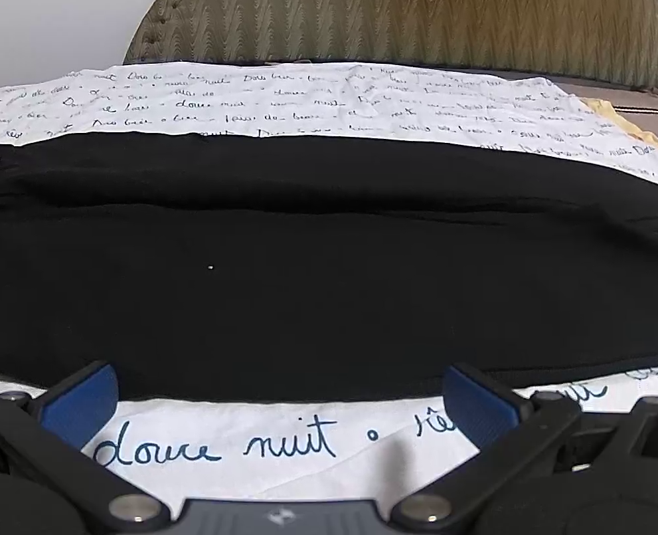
- the spot at pixel x=97, y=8 depth estimate (meters): 1.018
- the spot at pixel x=625, y=276 depth estimate (meters): 0.289
- the spot at pixel x=350, y=250 depth estimate (meters): 0.300
- the spot at pixel x=552, y=48 depth estimate (meters): 1.356
